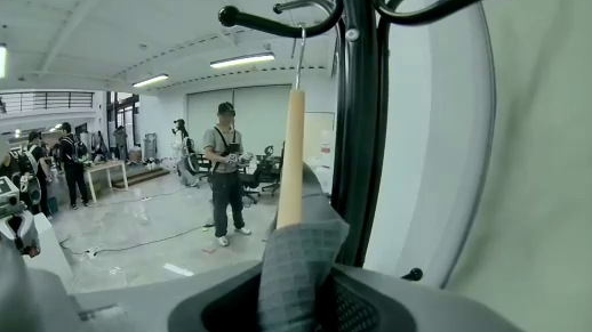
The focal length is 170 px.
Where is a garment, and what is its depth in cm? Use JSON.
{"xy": [225, 184], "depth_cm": 173.7}
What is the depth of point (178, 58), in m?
2.545
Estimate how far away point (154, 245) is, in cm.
163.7
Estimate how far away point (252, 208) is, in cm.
286.8
